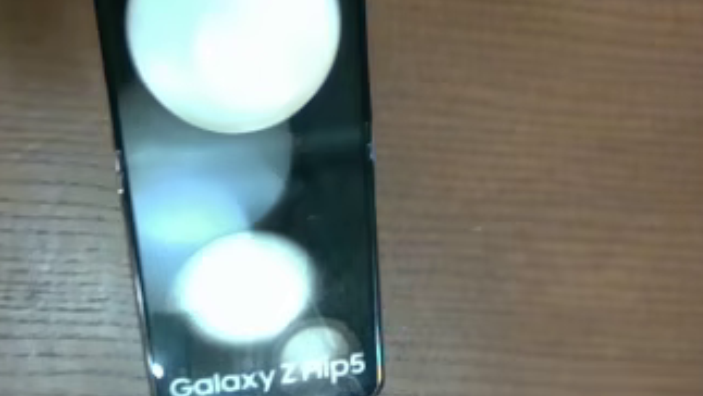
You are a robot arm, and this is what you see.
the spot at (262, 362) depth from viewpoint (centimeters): 21
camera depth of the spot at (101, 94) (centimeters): 18
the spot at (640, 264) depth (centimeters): 24
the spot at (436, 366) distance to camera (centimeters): 23
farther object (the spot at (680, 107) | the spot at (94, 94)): spot at (680, 107)
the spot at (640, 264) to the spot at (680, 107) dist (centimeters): 5
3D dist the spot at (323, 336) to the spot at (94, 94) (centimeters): 10
